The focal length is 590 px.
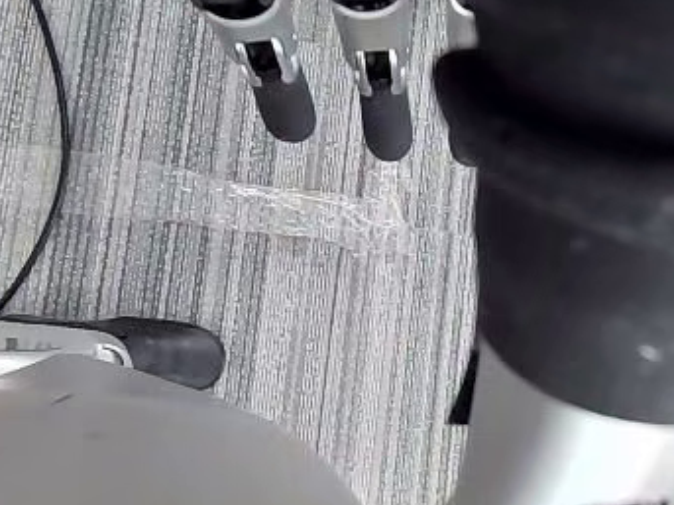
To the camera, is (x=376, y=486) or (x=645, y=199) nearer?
(x=645, y=199)

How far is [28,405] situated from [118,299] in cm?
41.1

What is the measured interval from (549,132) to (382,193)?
22.80 inches

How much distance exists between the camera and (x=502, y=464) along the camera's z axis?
0.247ft

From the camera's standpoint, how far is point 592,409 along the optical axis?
0.205 ft

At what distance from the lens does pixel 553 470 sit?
6.8 cm

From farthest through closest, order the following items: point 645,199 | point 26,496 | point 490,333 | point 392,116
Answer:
point 392,116 → point 26,496 → point 490,333 → point 645,199

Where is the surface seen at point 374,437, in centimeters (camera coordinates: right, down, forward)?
(4.0, 19.2, 61.8)

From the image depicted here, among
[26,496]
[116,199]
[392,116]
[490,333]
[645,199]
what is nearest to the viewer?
[645,199]

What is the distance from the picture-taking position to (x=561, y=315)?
0.059 meters

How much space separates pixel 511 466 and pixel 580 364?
0.068 feet

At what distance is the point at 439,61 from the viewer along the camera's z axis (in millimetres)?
64

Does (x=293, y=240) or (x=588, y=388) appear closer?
(x=588, y=388)

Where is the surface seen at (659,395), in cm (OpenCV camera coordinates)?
(3.5, 1.6, 5.9)

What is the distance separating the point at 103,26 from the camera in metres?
0.600

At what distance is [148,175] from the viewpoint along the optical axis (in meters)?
0.598

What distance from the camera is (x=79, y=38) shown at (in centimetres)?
59.7

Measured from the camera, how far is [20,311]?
0.581 meters

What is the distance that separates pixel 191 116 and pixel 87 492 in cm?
49.8

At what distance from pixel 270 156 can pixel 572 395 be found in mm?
570

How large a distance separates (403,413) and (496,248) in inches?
23.16

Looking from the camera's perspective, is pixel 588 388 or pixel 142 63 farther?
pixel 142 63

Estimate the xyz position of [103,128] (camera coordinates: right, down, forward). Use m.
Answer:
(-0.206, -0.112, 0.596)
